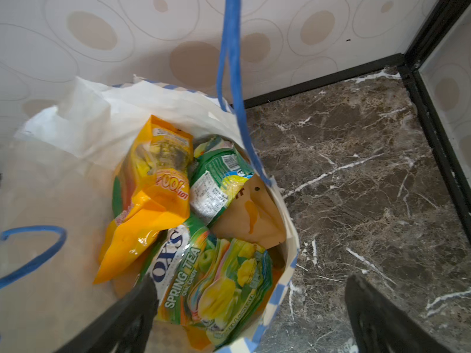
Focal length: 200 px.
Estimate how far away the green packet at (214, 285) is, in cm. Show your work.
Actual size ≈ 14.4 cm
Edge pixels: (150, 254), (258, 306)
Apparent size = sqrt((258 - 150)^2 + (306 - 254)^2) = 120 px
Distance from the camera = focal length * actual size / apparent size = 200 * 14.4 / 120 = 24.0 cm
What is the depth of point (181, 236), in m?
0.231
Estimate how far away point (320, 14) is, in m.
0.319
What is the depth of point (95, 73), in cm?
35.3
